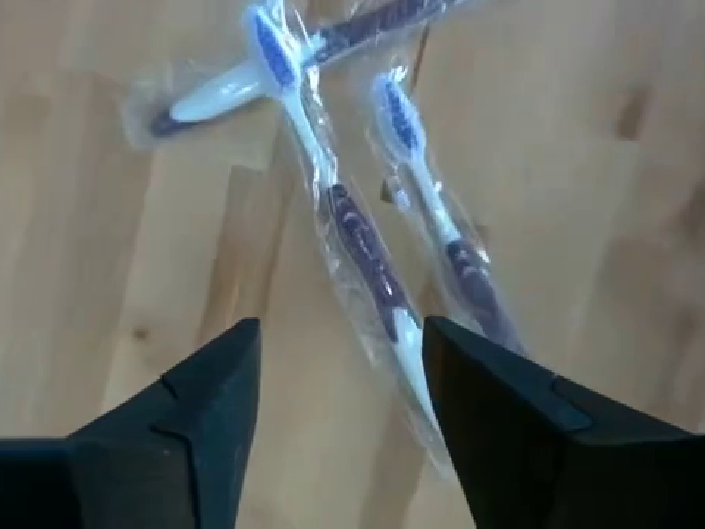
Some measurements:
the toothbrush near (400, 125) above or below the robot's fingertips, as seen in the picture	above
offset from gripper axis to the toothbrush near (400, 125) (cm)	right: 2.4 and up: 4.0
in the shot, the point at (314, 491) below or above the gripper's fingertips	below
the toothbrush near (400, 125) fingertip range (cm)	9.8
